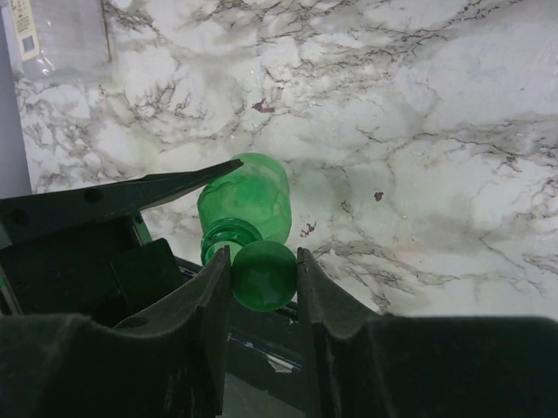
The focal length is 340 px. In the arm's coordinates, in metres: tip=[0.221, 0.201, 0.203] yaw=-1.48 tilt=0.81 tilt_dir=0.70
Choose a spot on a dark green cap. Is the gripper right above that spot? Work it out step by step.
Dark green cap: at (264, 266)
Where the gripper would land: (268, 256)
Error right in the picture: about 0.004 m
Error up in the picture: about 0.000 m
Picture right, in the arm's axes = (cos(yaw), sin(yaw)) = (cos(-1.48), sin(-1.48)) = (0.091, -0.996)
Picture up, in the arm's axes = (-sin(yaw), cos(yaw)) = (0.996, 0.091)
Move = error right * picture right + error up * picture up = 0.004 * (0.091, -0.996) + 0.000 * (0.996, 0.091) = (0.000, -0.004) m
Target = tip + move = (0.221, 0.201) + (0.000, -0.004) = (0.221, 0.197) m
Distance to move = sqrt(0.000^2 + (-0.004)^2) = 0.004 m
Lined up (within 0.02 m)? 0.004 < 0.02, so yes
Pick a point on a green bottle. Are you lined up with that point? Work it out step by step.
Green bottle: at (245, 206)
Where the gripper would land: (268, 256)
Error right in the picture: about -0.036 m
Error up in the picture: about 0.011 m
Picture right, in the arm's axes = (cos(yaw), sin(yaw)) = (cos(-1.48), sin(-1.48)) = (0.091, -0.996)
Picture up, in the arm's axes = (-sin(yaw), cos(yaw)) = (0.996, 0.091)
Move = error right * picture right + error up * picture up = -0.036 * (0.091, -0.996) + 0.011 * (0.996, 0.091) = (0.008, 0.037) m
Target = tip + move = (0.221, 0.201) + (0.008, 0.037) = (0.229, 0.238) m
Distance to move = sqrt(0.008^2 + 0.037^2) = 0.038 m
Lined up (within 0.02 m)? 0.038 >= 0.02, so no
